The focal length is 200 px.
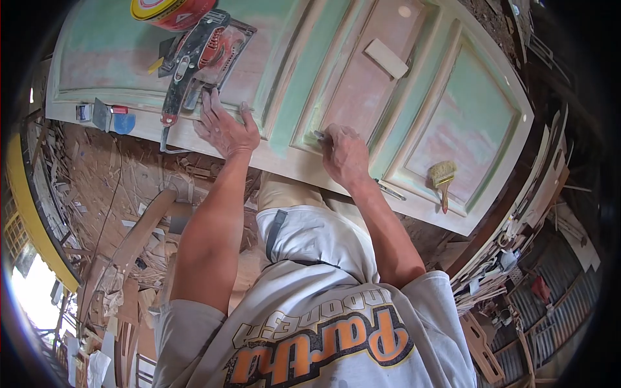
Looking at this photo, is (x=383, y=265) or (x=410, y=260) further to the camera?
(x=383, y=265)

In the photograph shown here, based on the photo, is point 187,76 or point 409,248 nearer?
point 187,76

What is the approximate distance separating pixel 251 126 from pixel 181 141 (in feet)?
0.72

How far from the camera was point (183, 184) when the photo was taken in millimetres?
1343

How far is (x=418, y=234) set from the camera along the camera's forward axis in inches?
69.55

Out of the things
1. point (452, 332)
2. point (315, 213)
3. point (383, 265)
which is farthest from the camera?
point (315, 213)

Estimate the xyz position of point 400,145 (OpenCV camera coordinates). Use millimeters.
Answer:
(256, -157, 491)

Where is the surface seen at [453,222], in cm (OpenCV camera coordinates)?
(62.2, 8.9, 67.8)

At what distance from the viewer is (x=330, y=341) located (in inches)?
7.35

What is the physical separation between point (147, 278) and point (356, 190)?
10.850 feet

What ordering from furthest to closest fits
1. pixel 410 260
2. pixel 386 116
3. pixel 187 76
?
pixel 386 116
pixel 410 260
pixel 187 76

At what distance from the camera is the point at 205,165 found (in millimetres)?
1327

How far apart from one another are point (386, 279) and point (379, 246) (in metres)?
0.07

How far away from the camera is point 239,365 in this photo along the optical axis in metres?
0.14

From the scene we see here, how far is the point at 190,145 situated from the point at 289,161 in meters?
0.28

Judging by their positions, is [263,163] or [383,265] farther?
[263,163]

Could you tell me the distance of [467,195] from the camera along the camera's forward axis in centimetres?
61.1

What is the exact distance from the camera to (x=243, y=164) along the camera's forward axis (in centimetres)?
41.5

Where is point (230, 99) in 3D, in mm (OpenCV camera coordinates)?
(-183, -242, 400)

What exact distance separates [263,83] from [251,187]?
109.8 centimetres

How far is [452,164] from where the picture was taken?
1.686ft

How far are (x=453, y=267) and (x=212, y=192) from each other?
4.754 feet

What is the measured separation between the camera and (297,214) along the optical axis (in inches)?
21.46
